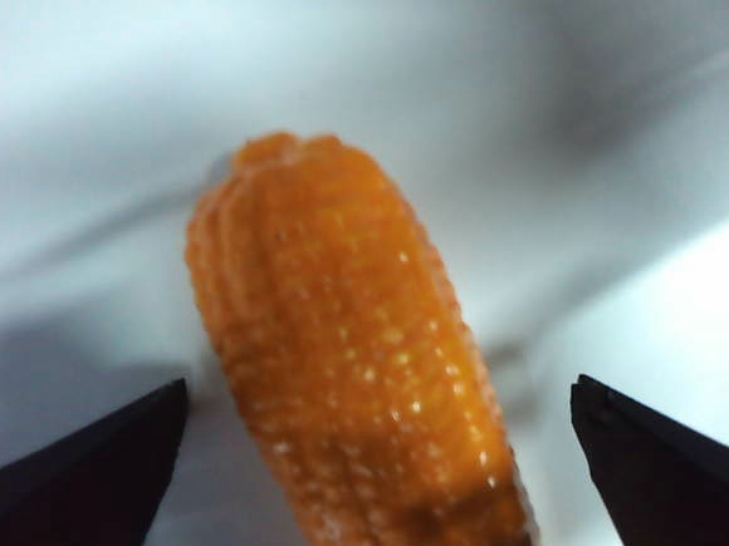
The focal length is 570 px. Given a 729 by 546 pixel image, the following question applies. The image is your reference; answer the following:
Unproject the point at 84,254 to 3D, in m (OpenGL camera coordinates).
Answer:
(-0.071, 0.005, -0.149)

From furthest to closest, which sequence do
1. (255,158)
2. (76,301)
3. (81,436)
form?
(76,301), (255,158), (81,436)

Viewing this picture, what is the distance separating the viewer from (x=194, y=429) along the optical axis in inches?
5.72

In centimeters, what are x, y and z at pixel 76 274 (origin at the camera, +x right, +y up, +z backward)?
(-7.3, 0.0, -14.8)

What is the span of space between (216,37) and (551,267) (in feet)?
0.37

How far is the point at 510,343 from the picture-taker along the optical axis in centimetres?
15.6

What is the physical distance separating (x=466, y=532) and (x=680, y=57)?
0.15 metres

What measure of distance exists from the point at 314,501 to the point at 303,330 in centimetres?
3.3

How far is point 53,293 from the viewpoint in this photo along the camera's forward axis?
0.487 ft

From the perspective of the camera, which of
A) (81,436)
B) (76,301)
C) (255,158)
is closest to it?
(81,436)

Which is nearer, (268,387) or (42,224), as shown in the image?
(268,387)

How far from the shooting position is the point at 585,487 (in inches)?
6.18

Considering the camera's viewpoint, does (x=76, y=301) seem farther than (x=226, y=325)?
Yes

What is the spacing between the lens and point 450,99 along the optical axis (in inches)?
6.32

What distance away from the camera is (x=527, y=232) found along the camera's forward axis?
0.16 metres

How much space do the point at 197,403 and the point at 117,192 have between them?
0.192 feet

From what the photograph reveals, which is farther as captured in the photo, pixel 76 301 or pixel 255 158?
pixel 76 301

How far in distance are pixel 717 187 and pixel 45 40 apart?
0.19m

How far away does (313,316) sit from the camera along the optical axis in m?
0.11

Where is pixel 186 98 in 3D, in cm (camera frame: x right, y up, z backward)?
(-4.8, 4.7, -15.7)

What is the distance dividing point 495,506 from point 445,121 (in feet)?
0.33

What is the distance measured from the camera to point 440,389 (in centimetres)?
10.7

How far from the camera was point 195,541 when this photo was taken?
144mm
